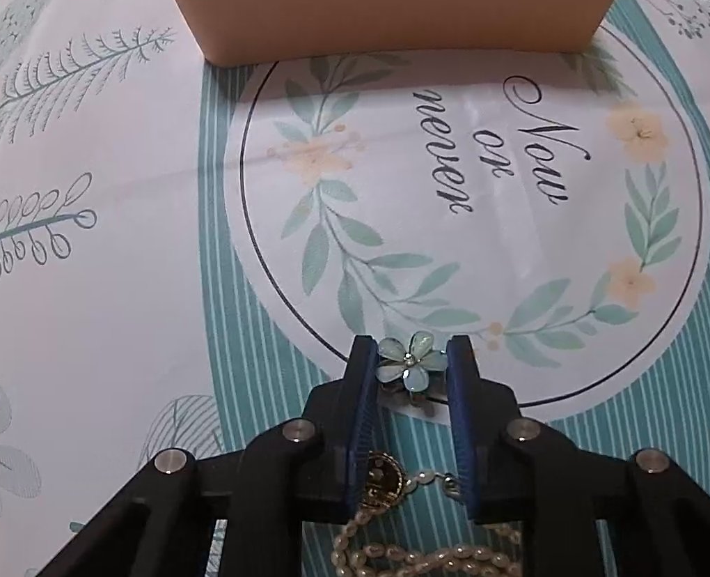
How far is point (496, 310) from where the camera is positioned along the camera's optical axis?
0.137 meters

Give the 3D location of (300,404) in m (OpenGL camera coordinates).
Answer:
(-0.018, -0.038, -0.137)

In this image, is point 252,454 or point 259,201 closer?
point 252,454

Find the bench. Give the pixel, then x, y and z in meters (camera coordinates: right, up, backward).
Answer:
(77, 155), at (-0.130, 0.055, -0.161)

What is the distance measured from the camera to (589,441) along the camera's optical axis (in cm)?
12.7

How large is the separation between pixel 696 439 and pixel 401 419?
11.9cm

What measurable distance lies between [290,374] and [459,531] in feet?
0.254

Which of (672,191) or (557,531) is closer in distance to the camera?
(557,531)

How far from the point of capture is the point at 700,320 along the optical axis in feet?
0.427

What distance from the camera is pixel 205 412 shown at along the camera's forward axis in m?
0.138

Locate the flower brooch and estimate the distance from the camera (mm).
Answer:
(412,366), 130 mm

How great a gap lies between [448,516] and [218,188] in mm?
140

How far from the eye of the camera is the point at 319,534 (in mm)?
128

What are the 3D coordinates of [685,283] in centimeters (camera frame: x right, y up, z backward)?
(13.0, -0.2, -13.3)

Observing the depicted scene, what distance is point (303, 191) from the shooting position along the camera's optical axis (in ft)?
0.490

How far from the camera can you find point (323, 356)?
5.46 inches

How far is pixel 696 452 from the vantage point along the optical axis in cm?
12.1

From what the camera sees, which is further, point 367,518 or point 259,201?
point 259,201

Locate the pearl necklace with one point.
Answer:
[424, 566]

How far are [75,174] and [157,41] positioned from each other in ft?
0.248
